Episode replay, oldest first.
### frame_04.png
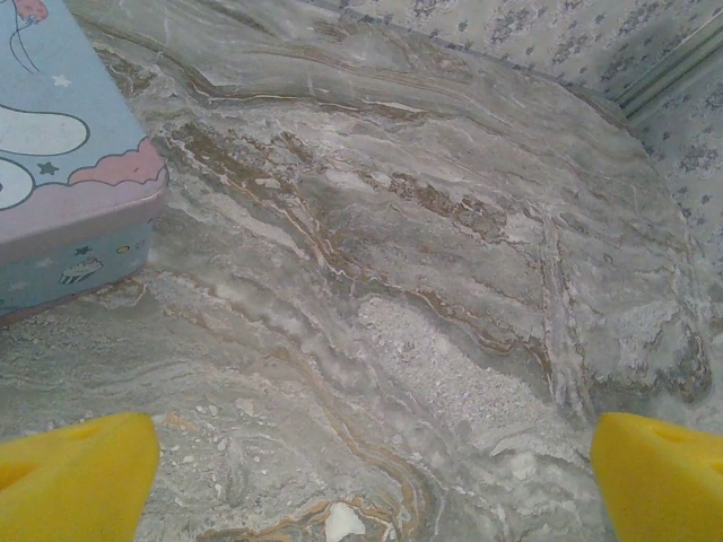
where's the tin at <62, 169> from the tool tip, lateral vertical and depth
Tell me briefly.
Move 11.1 centimeters to the left, 3.7 centimeters up and 8.6 centimeters forward.
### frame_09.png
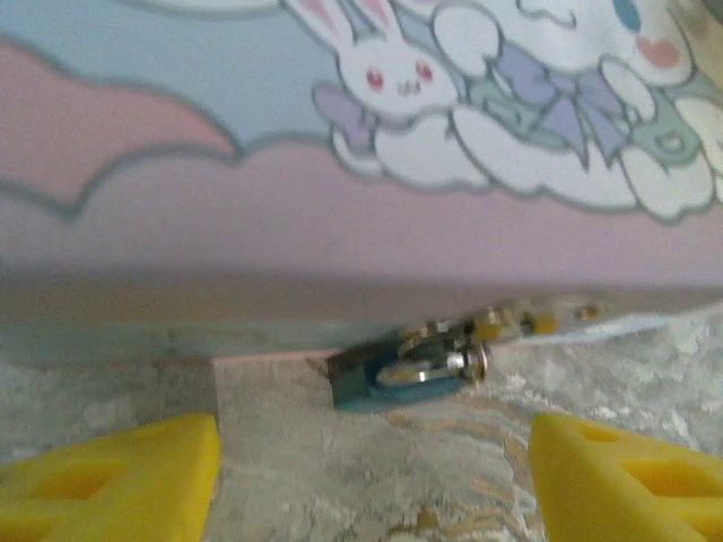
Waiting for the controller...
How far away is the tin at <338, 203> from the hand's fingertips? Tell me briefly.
6.7 centimeters from the fingertips.
